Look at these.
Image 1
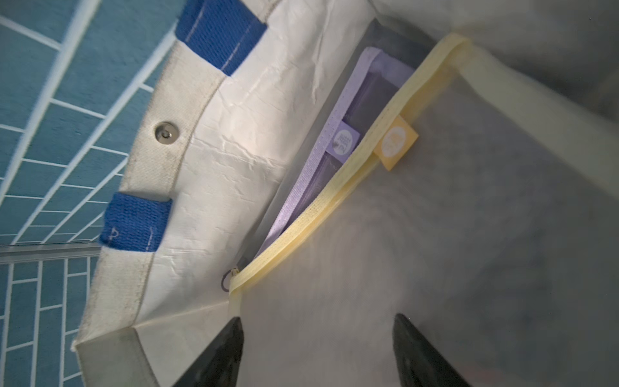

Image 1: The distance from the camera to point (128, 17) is one hundred forty-one millimetres.
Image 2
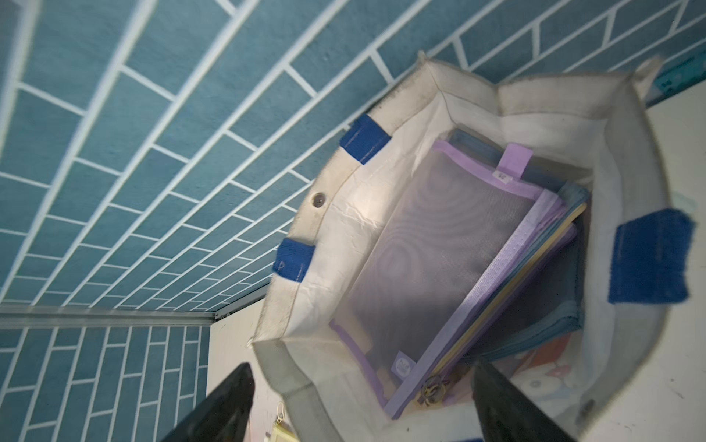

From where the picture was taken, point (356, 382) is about two hundred forty-two millimetres away.
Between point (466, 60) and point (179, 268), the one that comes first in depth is point (466, 60).
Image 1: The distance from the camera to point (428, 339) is one hundred six millimetres.
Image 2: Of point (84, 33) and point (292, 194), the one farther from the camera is point (292, 194).
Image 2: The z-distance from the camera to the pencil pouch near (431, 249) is two hundred thirty-nine millimetres.
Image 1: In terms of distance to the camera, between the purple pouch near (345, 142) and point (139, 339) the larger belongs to point (139, 339).
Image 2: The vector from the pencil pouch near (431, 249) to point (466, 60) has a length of one hundred seventy-two millimetres.
